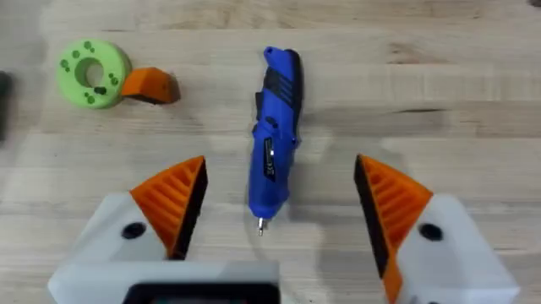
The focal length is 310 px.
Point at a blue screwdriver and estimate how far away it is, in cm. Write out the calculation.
Pixel: (275, 144)
Endpoints: (266, 221), (283, 49)
Size in the image = sqrt((283 - 266)^2 + (221 - 49)^2) = 173 px
Physical size ≈ 20.3 cm
Distance from the camera = focal length * physical size / size in the image = 310 * 20.3 / 173 = 36.4 cm
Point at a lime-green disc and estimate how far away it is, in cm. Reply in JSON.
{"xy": [91, 72], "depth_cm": 40.5}
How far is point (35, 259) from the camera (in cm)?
41.9
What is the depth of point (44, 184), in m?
0.415
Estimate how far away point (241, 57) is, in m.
0.395
